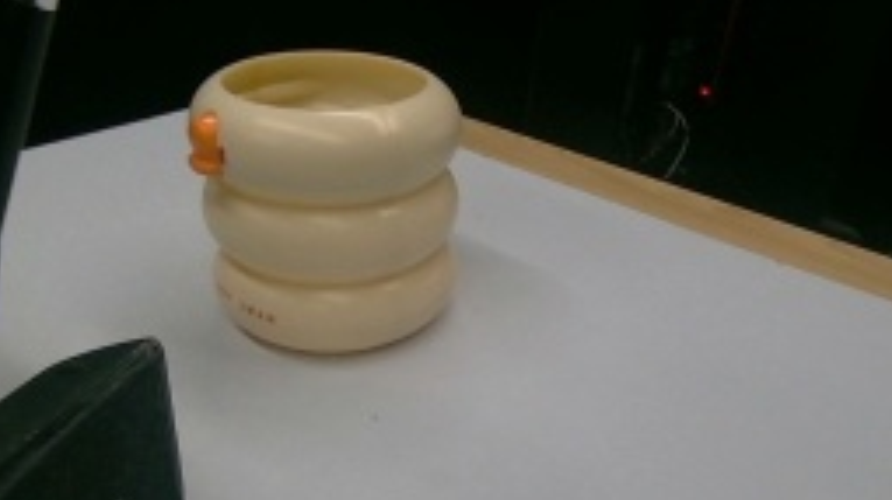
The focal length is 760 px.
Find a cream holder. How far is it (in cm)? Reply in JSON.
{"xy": [323, 127], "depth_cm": 25.3}
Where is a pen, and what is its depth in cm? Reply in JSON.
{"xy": [5, 145], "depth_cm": 14.1}
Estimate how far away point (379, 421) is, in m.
0.277
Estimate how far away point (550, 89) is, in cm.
142.9
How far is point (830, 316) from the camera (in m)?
0.355
